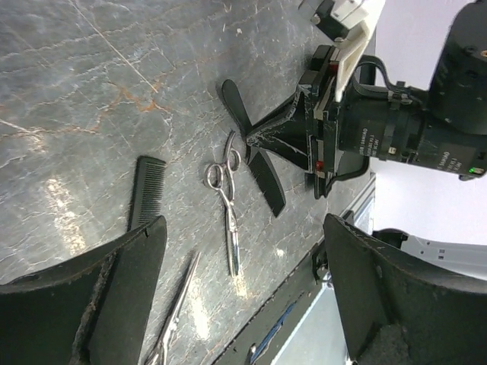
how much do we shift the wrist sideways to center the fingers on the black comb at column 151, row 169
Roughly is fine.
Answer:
left 8 cm
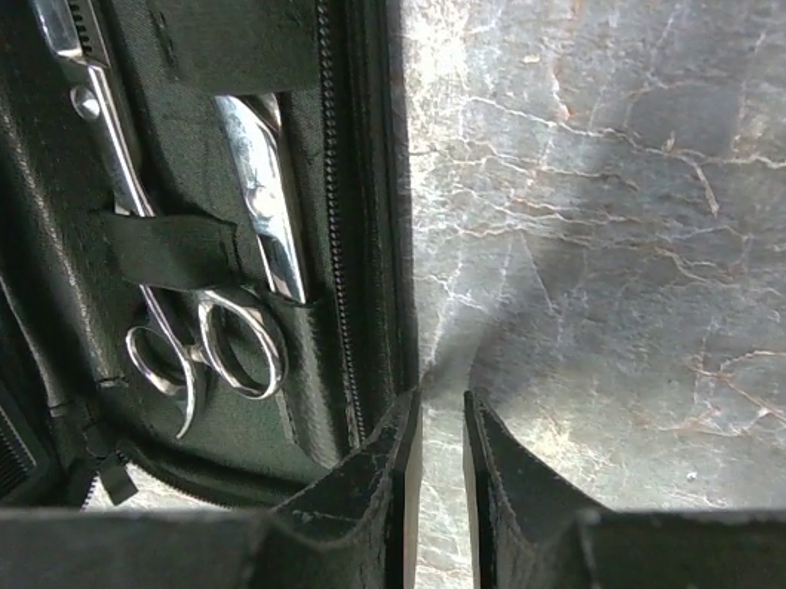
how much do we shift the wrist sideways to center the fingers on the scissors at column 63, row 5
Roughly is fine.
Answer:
left 8 cm
